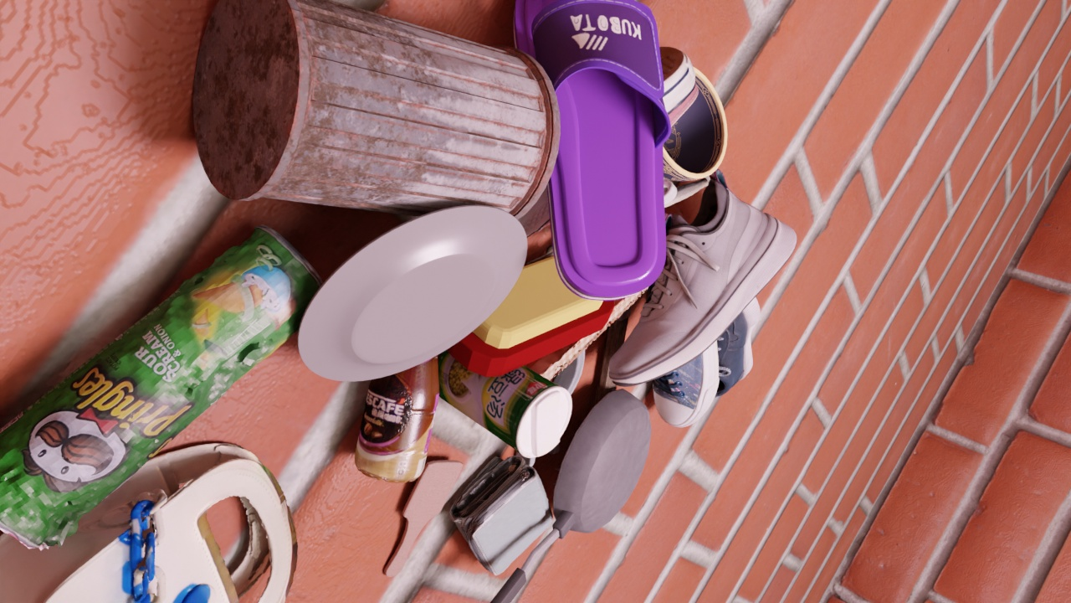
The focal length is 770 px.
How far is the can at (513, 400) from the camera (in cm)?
68.7
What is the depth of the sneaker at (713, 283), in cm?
83.6
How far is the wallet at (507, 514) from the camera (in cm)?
83.3
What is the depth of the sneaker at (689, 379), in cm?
94.5
